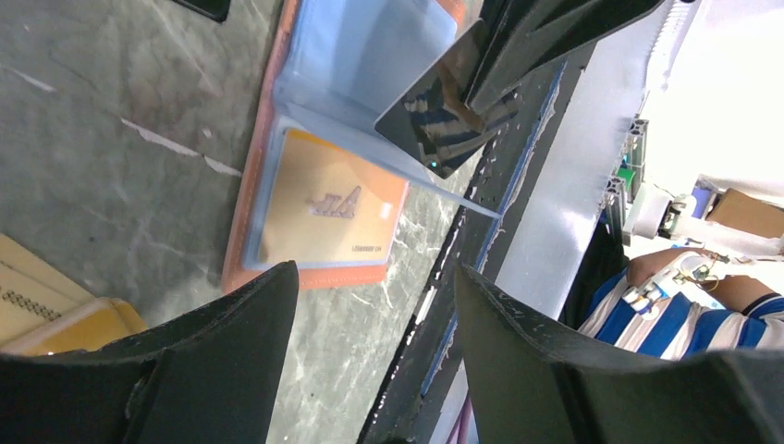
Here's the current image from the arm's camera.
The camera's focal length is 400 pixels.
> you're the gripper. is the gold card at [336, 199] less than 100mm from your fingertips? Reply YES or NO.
YES
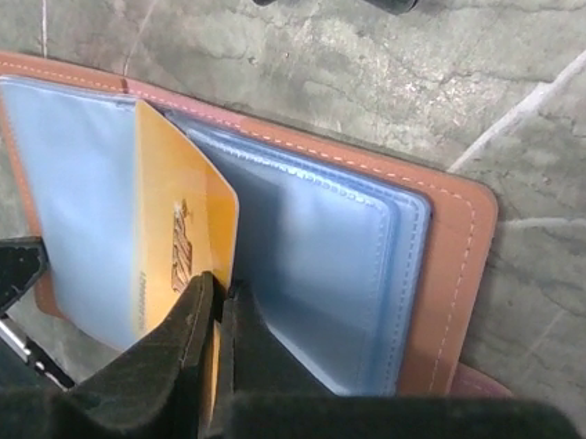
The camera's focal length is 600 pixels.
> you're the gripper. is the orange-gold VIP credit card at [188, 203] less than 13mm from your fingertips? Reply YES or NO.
NO
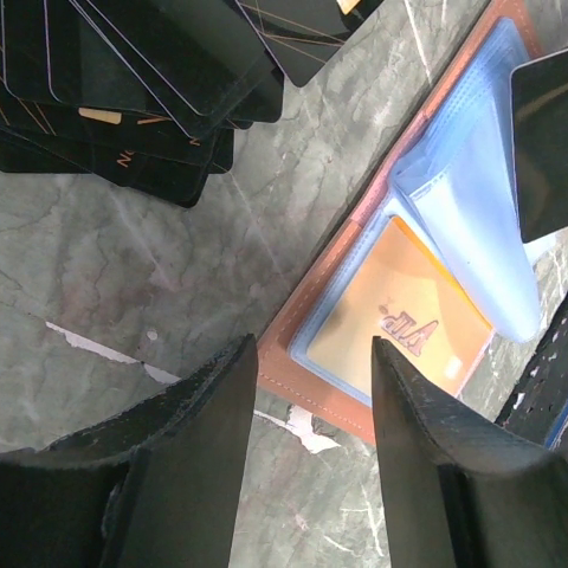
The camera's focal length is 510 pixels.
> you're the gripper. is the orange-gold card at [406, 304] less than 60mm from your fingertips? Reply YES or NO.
YES
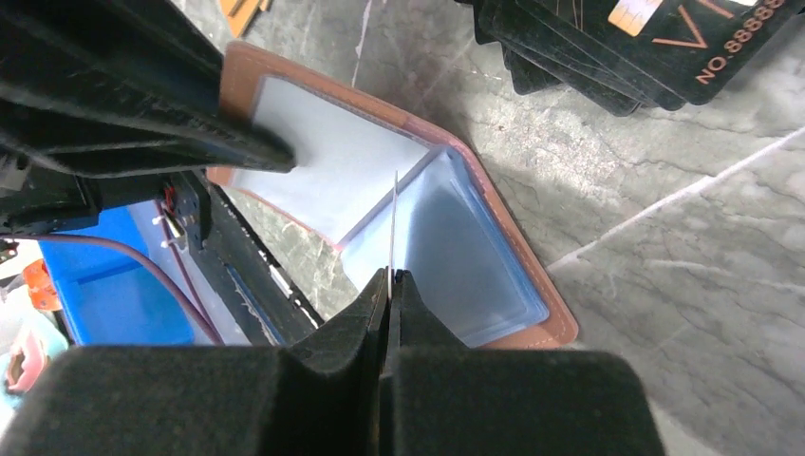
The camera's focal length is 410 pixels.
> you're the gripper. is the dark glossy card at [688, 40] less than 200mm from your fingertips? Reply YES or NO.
YES
